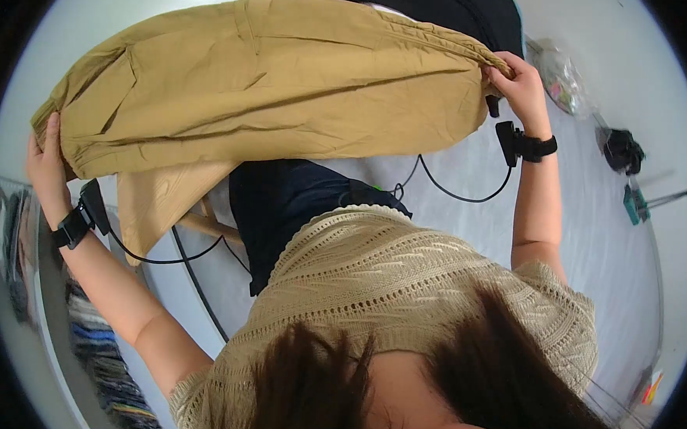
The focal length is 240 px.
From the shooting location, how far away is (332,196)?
481mm

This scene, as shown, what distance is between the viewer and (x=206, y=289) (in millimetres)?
1117

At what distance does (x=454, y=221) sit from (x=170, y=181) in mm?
1051

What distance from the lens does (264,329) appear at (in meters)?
0.200

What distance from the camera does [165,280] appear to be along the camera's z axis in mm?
1058

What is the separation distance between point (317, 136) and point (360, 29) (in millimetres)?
140

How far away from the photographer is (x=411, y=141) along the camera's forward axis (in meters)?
0.352

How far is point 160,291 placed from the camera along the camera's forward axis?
1.105 meters

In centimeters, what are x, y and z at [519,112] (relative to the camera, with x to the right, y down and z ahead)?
(23.0, -13.7, 23.1)

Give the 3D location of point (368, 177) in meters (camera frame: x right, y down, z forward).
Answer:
(0.111, -0.168, 1.075)

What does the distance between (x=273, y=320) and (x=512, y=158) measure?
394 millimetres

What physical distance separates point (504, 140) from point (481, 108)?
61mm

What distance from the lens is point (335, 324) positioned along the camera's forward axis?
190 mm

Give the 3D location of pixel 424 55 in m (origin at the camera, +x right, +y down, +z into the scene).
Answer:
(0.089, -0.178, 0.213)

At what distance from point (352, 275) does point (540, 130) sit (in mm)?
303

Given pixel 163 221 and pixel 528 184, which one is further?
pixel 163 221

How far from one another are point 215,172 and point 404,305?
0.383 meters

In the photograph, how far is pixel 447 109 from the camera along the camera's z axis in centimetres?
30.4

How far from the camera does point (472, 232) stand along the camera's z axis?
38.69 inches
